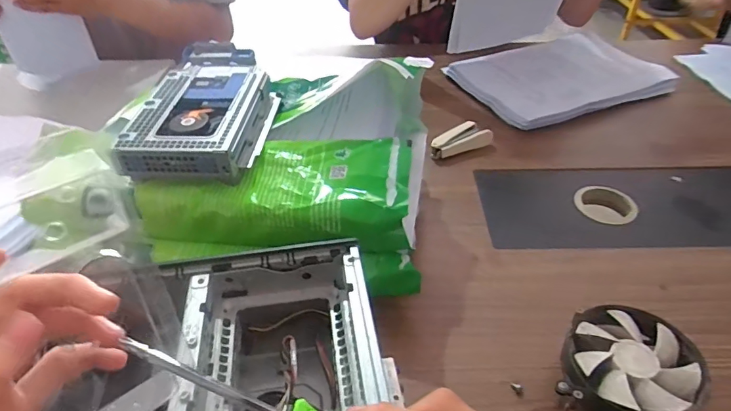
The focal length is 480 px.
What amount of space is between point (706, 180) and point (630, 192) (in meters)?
0.133

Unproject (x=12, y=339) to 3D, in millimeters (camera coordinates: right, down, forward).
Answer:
(-146, 56, 199)

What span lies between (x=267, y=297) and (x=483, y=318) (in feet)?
0.678

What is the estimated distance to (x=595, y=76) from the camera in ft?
2.836

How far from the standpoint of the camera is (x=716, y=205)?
24.29 inches

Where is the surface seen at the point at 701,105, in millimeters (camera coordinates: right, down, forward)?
(603, -180, 860)

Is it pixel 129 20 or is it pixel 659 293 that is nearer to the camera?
pixel 659 293

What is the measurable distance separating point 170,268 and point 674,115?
0.852m

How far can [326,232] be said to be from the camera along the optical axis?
1.415ft

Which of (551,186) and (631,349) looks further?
(551,186)

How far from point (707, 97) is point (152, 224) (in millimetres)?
955

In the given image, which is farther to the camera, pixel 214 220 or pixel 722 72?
pixel 722 72

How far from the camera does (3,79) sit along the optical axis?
93.8 centimetres

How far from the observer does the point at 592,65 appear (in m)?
0.902

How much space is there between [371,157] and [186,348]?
230 mm

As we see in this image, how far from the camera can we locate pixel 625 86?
2.730 ft

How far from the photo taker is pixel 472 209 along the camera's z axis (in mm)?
591

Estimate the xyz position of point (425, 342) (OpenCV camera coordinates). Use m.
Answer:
(0.057, 0.129, 0.451)

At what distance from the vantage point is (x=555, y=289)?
492 mm

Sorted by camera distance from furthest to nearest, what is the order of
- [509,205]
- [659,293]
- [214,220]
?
[509,205] → [659,293] → [214,220]

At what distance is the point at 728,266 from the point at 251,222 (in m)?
0.533

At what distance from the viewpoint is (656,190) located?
2.100ft

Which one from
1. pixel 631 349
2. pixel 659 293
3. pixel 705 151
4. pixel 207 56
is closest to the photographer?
pixel 631 349
